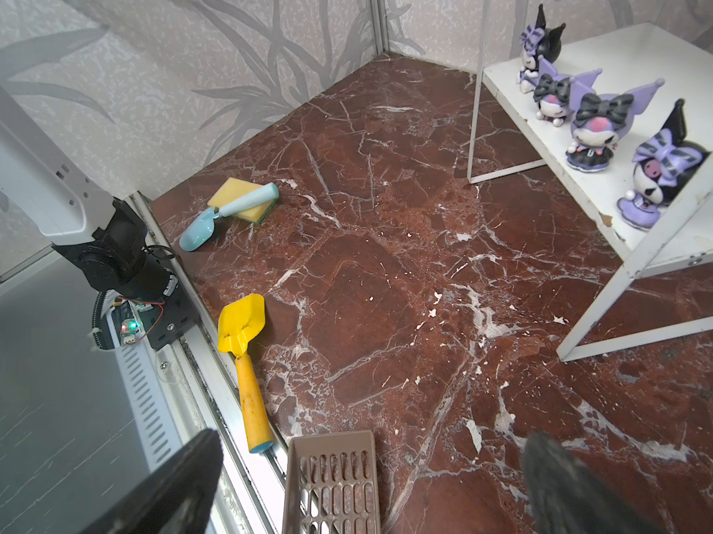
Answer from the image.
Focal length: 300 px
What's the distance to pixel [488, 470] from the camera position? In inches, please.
approximately 11 in
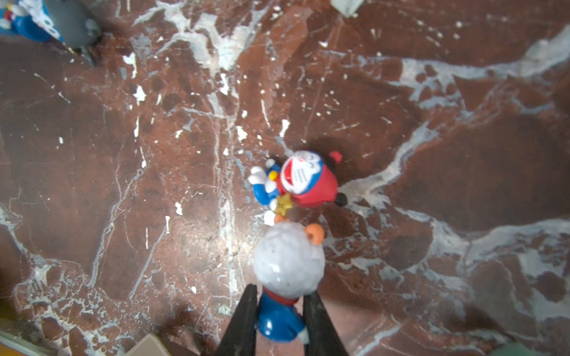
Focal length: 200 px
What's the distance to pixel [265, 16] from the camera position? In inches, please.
approximately 5 in
